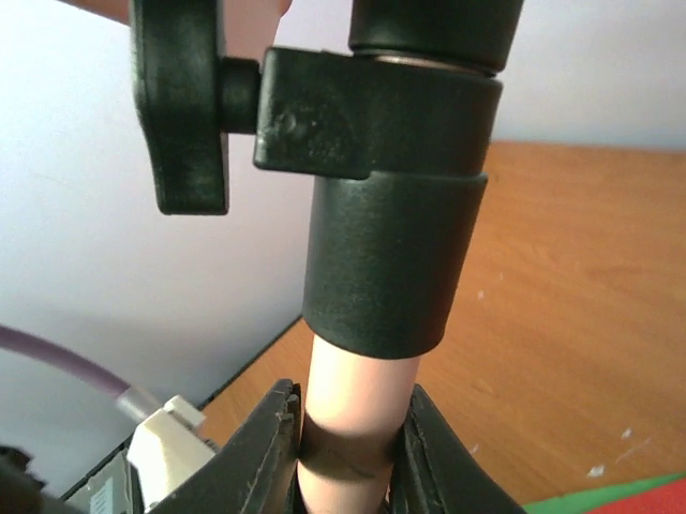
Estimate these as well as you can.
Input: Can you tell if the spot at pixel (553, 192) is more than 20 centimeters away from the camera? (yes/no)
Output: yes
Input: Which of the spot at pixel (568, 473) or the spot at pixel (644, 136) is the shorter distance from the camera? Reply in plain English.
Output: Comparing the spot at pixel (568, 473) and the spot at pixel (644, 136), the smaller distance from the camera belongs to the spot at pixel (568, 473).
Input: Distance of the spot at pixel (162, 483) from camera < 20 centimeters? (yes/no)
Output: yes
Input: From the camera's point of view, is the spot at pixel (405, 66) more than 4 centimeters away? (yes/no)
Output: yes
